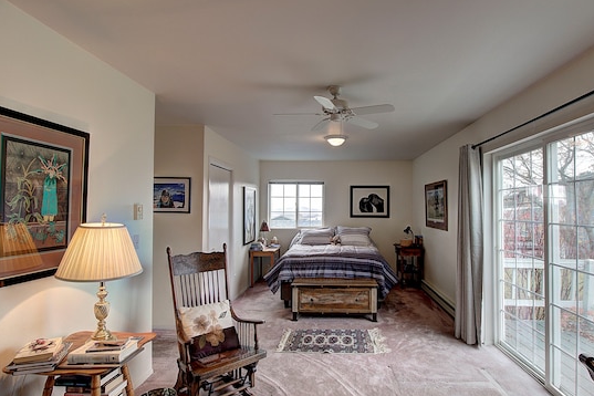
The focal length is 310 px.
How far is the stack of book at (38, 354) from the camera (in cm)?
147.1
